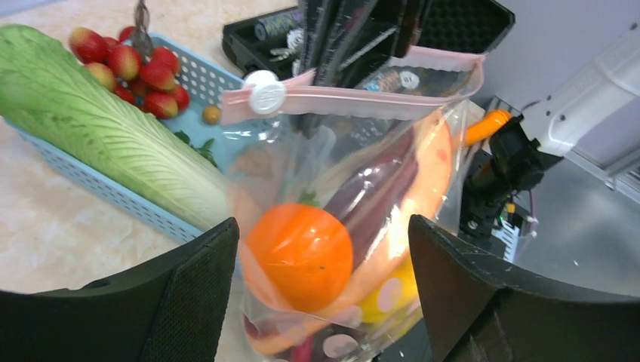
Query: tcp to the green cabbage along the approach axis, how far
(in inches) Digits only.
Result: 6.3
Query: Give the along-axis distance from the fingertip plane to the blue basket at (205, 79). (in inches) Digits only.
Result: 12.4
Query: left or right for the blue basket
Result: left
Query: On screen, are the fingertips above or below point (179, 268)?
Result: above
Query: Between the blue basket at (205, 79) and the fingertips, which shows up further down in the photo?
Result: the fingertips
